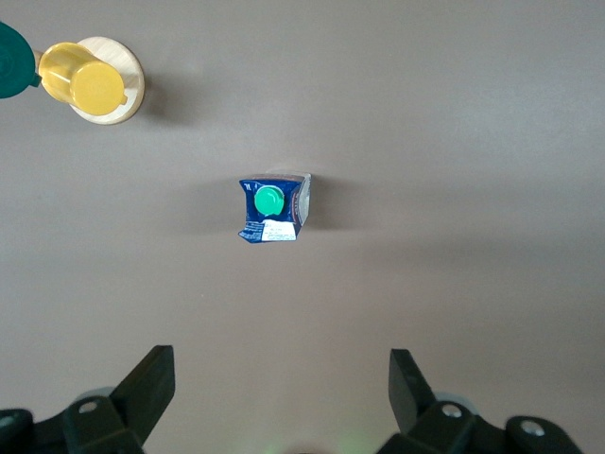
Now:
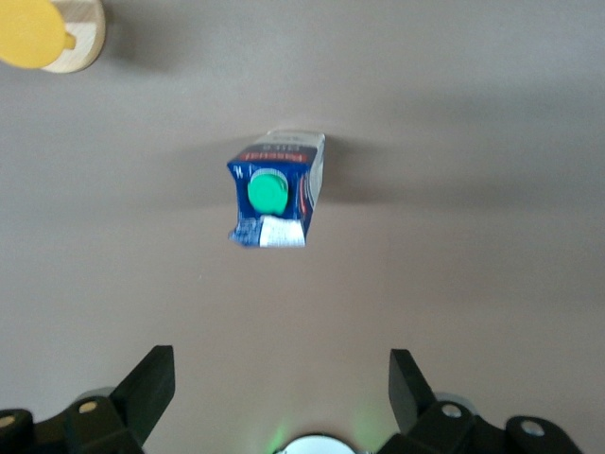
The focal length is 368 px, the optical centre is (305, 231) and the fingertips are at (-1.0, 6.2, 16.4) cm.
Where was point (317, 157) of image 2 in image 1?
[305, 184]
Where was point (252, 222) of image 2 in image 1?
[256, 224]
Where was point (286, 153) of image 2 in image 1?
[282, 177]
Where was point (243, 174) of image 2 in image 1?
[251, 188]
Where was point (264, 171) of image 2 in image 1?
[266, 186]
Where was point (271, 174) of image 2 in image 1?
[272, 187]
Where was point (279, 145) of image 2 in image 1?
[276, 174]
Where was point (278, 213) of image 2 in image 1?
[276, 215]
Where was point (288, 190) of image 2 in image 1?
[284, 199]
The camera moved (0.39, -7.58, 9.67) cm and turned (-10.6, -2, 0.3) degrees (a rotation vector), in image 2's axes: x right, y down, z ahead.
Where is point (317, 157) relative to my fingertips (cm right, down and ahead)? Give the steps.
In image 1: (305, 184)
Lens distortion: small
Without the rotation = (305, 184) rotated by (10.6, 2, -0.3) degrees = (318, 112)
Shift in y = 112 − 157 = -45 px
Pixels from centre = 112 − 231 = -119 px
Depth = (focal length × move down − pixels from centre × move ahead) ÷ shift = (368 × (-7.58) − (-119) × 9.67) ÷ (-45) = (-2789.44 − (-1150.73)) ÷ (-45) = -1638.71 ÷ (-45) = 36.4 cm
Right of the camera = (x − centre x) × depth ÷ focal length = (317 − 305) × 36.4 ÷ 368 = 1.2 cm
Down from the camera = (y − centre y) × depth ÷ focal length = (157 − 231) × 36.4 ÷ 368 = -7.3 cm
Offset = (right, down, depth) − fingertips = (1.2, -7.3, 36.4) − (-1.0, 6.2, 16.4) = (2.2, -13.5, 20.0) cm
Between the fingers? no
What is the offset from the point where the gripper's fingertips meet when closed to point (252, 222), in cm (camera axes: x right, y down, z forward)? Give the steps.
In image 1: (256, 224)
Lens distortion: small
Without the rotation = (256, 224) rotated by (10.6, 2, -0.3) degrees = (268, 155)
Shift in y = 155 − 222 = -67 px
Pixels from centre = 155 − 231 = -76 px
Depth = (focal length × move down − pixels from centre × move ahead) ÷ shift = (368 × (-7.58) − (-76) × 9.67) ÷ (-67) = (-2789.44 − (-734.92)) ÷ (-67) = -2054.52 ÷ (-67) = 30.7 cm
Right of the camera = (x − centre x) × depth ÷ focal length = (252 − 305) × 30.7 ÷ 368 = -4.4 cm
Down from the camera = (y − centre y) × depth ÷ focal length = (222 − 231) × 30.7 ÷ 368 = -0.8 cm
Offset = (right, down, depth) − fingertips = (-4.4, -0.8, 30.7) − (-1.0, 6.2, 16.4) = (-3.4, -7.0, 14.3) cm
Between the fingers? no
